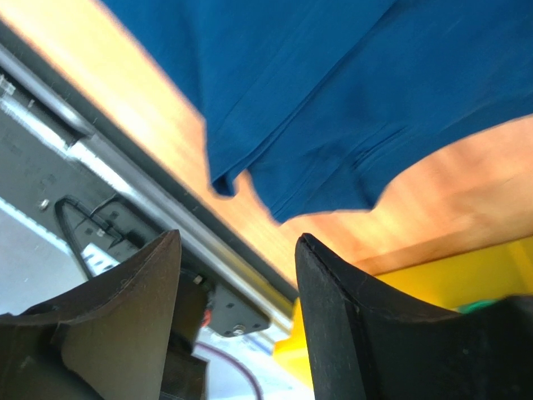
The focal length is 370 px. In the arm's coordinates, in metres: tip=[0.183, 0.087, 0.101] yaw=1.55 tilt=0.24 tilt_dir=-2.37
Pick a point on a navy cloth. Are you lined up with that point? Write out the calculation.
Navy cloth: at (389, 87)
Where the gripper would land: (260, 135)
Gap right in the picture ≈ 0.065 m
Gap up in the picture ≈ 0.029 m
Picture right, in the arm's axes = (cos(yaw), sin(yaw)) = (cos(1.55), sin(1.55)) = (0.021, 1.000)
Picture up, in the arm's axes = (-sin(yaw), cos(yaw)) = (-1.000, 0.021)
Move = gap right × picture right + gap up × picture up = 0.065 × (0.021, 1.000) + 0.029 × (-1.000, 0.021) = (-0.028, 0.066) m
Goal = tip + move = (0.183, 0.087) + (-0.028, 0.066) = (0.155, 0.153) m
Length of the move = √((-0.028)² + 0.066²) = 0.072 m
Lined up (within 0.02 m)? 0.072 ≥ 0.02, so no
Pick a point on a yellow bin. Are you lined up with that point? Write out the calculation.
Yellow bin: at (474, 272)
Where the gripper would land: (260, 135)
Gap right in the picture ≈ 0.146 m
Gap up in the picture ≈ -0.085 m
Picture right, in the arm's axes = (cos(yaw), sin(yaw)) = (cos(1.55), sin(1.55)) = (0.021, 1.000)
Picture up, in the arm's axes = (-sin(yaw), cos(yaw)) = (-1.000, 0.021)
Move = gap right × picture right + gap up × picture up = 0.146 × (0.021, 1.000) + (-0.085) × (-1.000, 0.021) = (0.088, 0.144) m
Goal = tip + move = (0.183, 0.087) + (0.088, 0.144) = (0.271, 0.231) m
Length of the move = √(0.088² + 0.144²) = 0.169 m
Lined up (within 0.02 m)? 0.169 ≥ 0.02, so no
